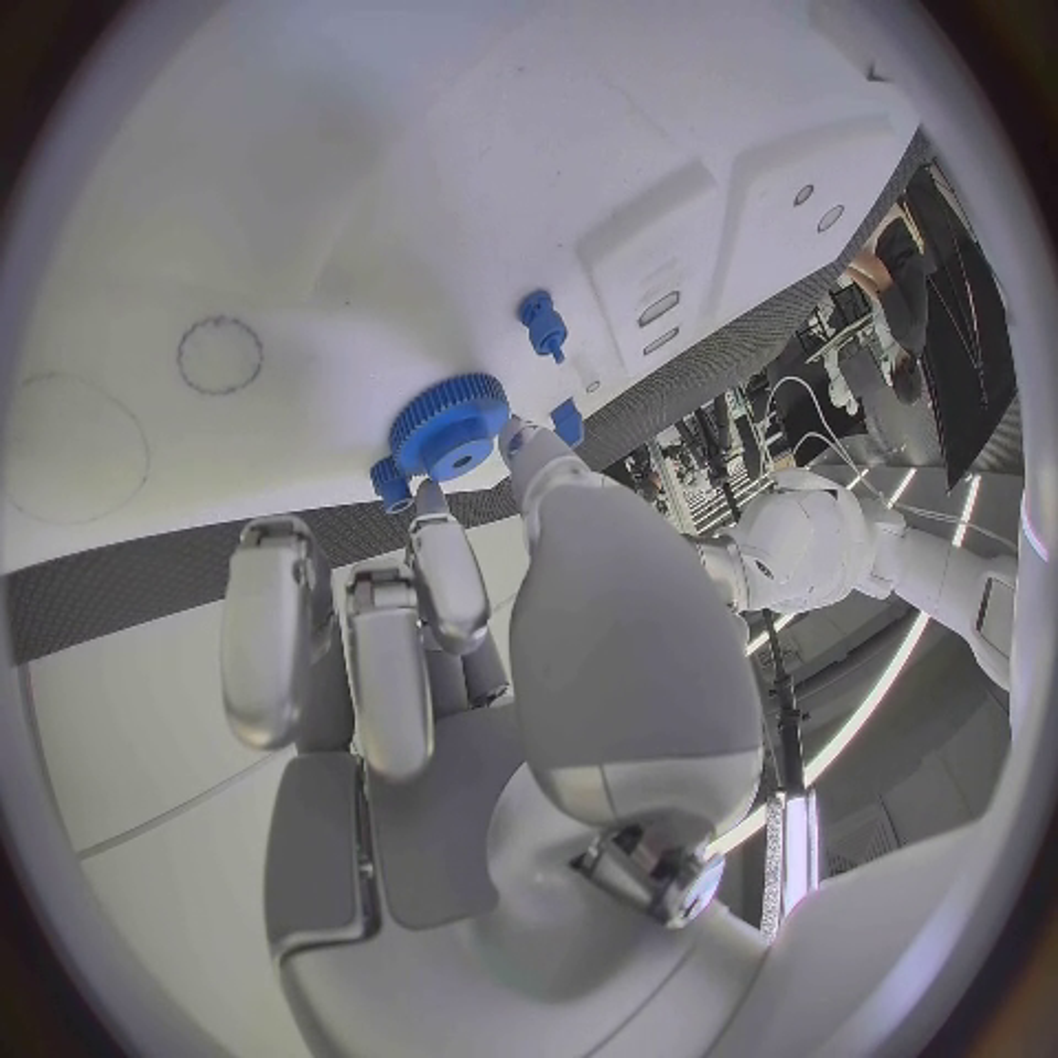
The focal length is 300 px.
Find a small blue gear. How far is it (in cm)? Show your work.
Pixel: (450, 428)
Opposite edges: (392, 458), (505, 402)
Size in pixels = √((505 - 392)² + (458 - 402)²) = 126 px
Real size ≈ 5.4 cm
Depth = focal length · real size / size in pixels = 300 · 5.4 / 126 = 12.9 cm
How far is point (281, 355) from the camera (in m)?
0.06
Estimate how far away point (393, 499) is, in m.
0.14
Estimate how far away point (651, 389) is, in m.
0.27
